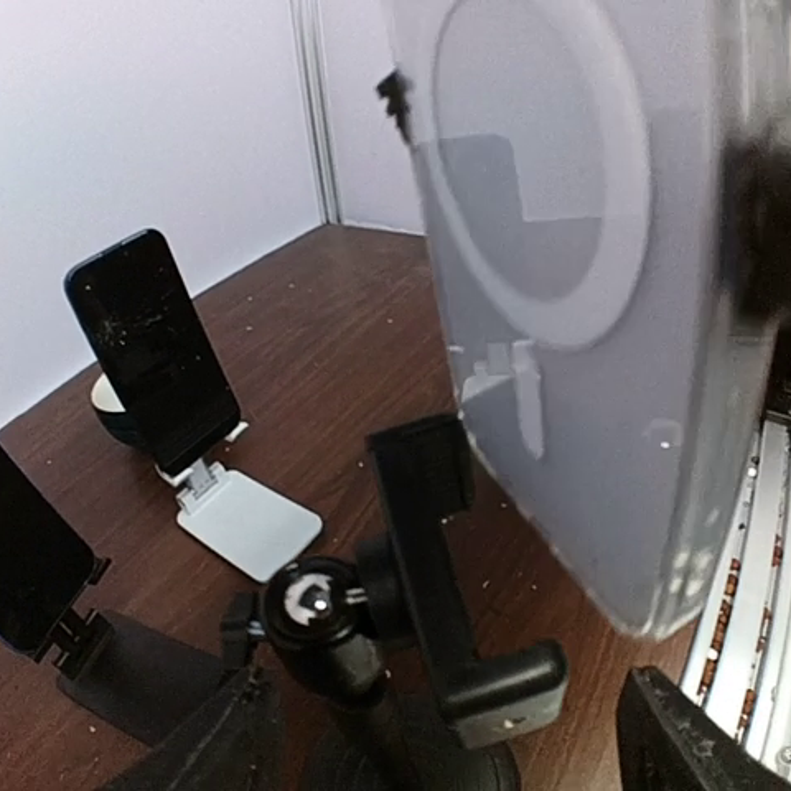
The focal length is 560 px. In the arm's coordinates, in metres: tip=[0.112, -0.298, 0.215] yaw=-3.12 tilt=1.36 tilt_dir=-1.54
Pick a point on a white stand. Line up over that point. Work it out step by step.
White stand: at (234, 514)
Spot straight below the gripper: below the picture
Gap right in the picture ≈ -0.172 m
Gap up in the picture ≈ 0.224 m
Picture right, in the arm's axes = (cos(yaw), sin(yaw)) = (cos(-3.12), sin(-3.12)) = (-1.000, -0.022)
Picture up, in the arm's axes = (-sin(yaw), cos(yaw)) = (0.022, -1.000)
Move = gap right × picture right + gap up × picture up = -0.172 × (-1.000, -0.022) + 0.224 × (0.022, -1.000) = (0.177, -0.220) m
Target = tip + move = (0.112, -0.298) + (0.177, -0.220) = (0.289, -0.518) m
Distance to move = √(0.177² + (-0.220)²) = 0.282 m
Lined up to begin with (within 0.02 m)? 0.282 ≥ 0.02, so no
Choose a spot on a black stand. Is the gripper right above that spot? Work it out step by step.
Black stand: at (131, 674)
Spot straight below the gripper: below the picture
Gap right in the picture ≈ -0.211 m
Gap up in the picture ≈ 0.086 m
Picture right, in the arm's axes = (cos(yaw), sin(yaw)) = (cos(-3.12), sin(-3.12)) = (-1.000, -0.022)
Picture up, in the arm's axes = (-sin(yaw), cos(yaw)) = (0.022, -1.000)
Move = gap right × picture right + gap up × picture up = -0.211 × (-1.000, -0.022) + 0.086 × (0.022, -1.000) = (0.213, -0.081) m
Target = tip + move = (0.112, -0.298) + (0.213, -0.081) = (0.325, -0.379) m
Distance to move = √(0.213² + (-0.081)²) = 0.228 m
Lined up (within 0.02 m)? 0.228 ≥ 0.02, so no
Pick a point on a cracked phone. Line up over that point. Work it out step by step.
Cracked phone: at (127, 295)
Spot straight below the gripper: below the picture
Gap right in the picture ≈ -0.188 m
Gap up in the picture ≈ 0.222 m
Picture right, in the arm's axes = (cos(yaw), sin(yaw)) = (cos(-3.12), sin(-3.12)) = (-1.000, -0.022)
Picture up, in the arm's axes = (-sin(yaw), cos(yaw)) = (0.022, -1.000)
Move = gap right × picture right + gap up × picture up = -0.188 × (-1.000, -0.022) + 0.222 × (0.022, -1.000) = (0.193, -0.218) m
Target = tip + move = (0.112, -0.298) + (0.193, -0.218) = (0.305, -0.516) m
Distance to move = √(0.193² + (-0.218)²) = 0.291 m
Lined up to begin with (within 0.02 m)? 0.291 ≥ 0.02, so no
